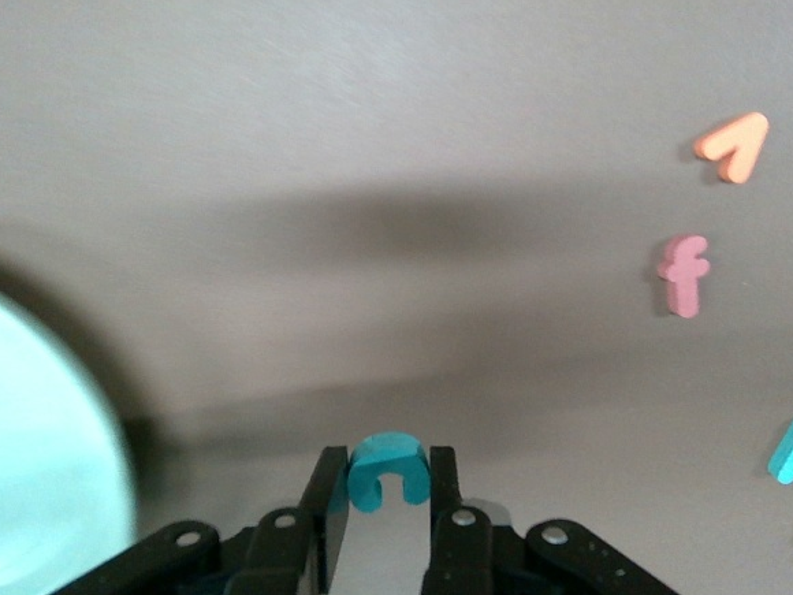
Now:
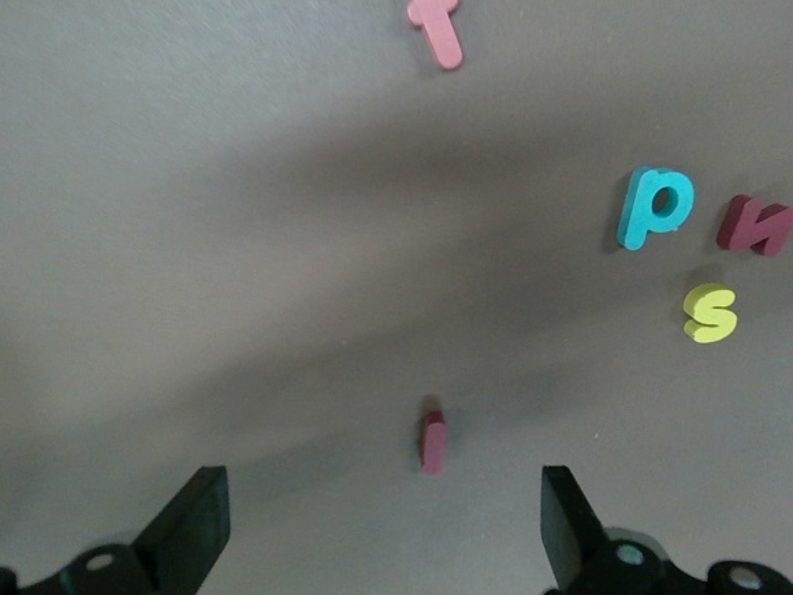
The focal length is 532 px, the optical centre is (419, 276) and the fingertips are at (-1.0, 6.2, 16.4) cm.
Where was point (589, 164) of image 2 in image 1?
[763, 405]
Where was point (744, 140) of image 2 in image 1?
out of view
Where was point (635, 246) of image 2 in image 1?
[786, 481]
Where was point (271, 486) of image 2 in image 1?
out of view
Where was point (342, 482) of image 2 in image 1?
out of view
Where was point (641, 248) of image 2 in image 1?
[790, 483]
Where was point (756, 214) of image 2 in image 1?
out of view
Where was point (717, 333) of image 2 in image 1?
out of view
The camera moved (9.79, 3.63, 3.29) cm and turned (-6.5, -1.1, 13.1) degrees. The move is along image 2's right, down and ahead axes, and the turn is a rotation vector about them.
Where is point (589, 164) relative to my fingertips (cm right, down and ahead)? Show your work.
In image 1: (763, 405)
Lens distortion: small
Without the rotation = (763, 405) rotated by (6.5, 1.1, -13.1) degrees = (787, 263)
Disparity in x = 787 − 589 = 198 px
Pixels from centre = 787 − 419 = 368 px
Depth = (focal length × move right − pixels from centre × move ahead) / disparity = (532 × 9.79 − 368 × 3.29) / 198 = (5208.28 − 1210.72) / 198 = 3997.56 / 198 = 20.2 cm
Right of the camera = (x − centre x) × depth / focal length = (589 − 419) × 20.2 / 532 = 6.5 cm
Down from the camera = (y − centre y) × depth / focal length = (164 − 276) × 20.2 / 532 = -4.3 cm
Offset = (right, down, depth) − fingertips = (6.5, -4.3, 20.2) − (-1.0, 6.2, 16.4) = (7.5, -10.5, 3.8) cm
Would the fingertips close on that exact spot? no
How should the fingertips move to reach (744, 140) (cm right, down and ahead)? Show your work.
In image 1: out of view, so can't triangulate
Depth by eye ≈ 20.2 cm
Right of the camera ≈ 12.5 cm
Down from the camera ≈ -5.3 cm
Offset = (right, down, depth) − fingertips = (12.5, -5.3, 20.2) − (-1.0, 6.2, 16.4) = (13.5, -11.5, 3.8) cm
Would the fingertips close on that exact spot? no
